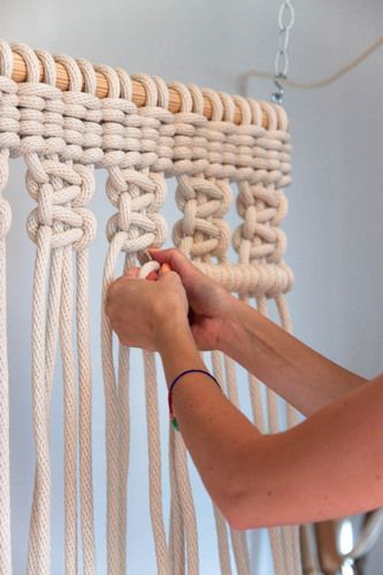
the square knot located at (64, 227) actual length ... 0.08 m
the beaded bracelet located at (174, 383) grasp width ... 0.07 m
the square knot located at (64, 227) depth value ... 1.57 m
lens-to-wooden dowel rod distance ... 1.58 m
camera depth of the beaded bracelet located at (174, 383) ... 1.43 m
